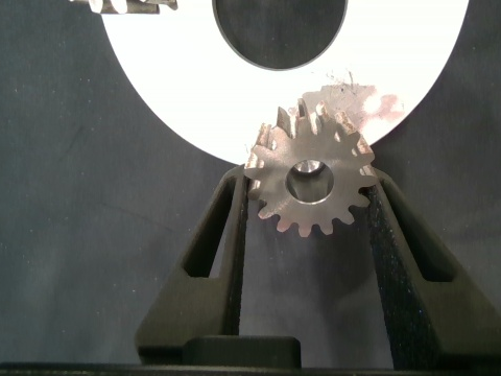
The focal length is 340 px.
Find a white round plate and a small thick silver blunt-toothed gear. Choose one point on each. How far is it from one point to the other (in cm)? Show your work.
White round plate: pixel (172, 73), depth ≈ 13.9 cm
Small thick silver blunt-toothed gear: pixel (310, 178), depth ≈ 12.1 cm
Difference across the image ≈ 7.0 cm
Depth difference = 13.9 - 12.1 = 1.8 cm
Total distance = √(difference across the image² + depth difference²) = √(7.0² + 1.8²) = 7.2 cm
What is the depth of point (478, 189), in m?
0.167
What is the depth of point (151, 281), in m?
0.197
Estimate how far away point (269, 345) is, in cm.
6.1
